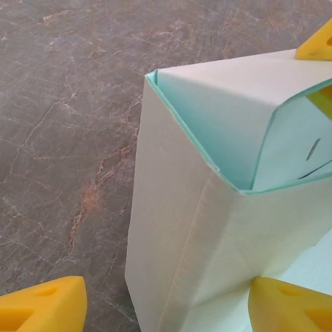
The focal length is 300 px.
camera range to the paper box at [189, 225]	2.7 in.
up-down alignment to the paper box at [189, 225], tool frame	Up 1.3 in.
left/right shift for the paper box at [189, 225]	Right 0.2 in.
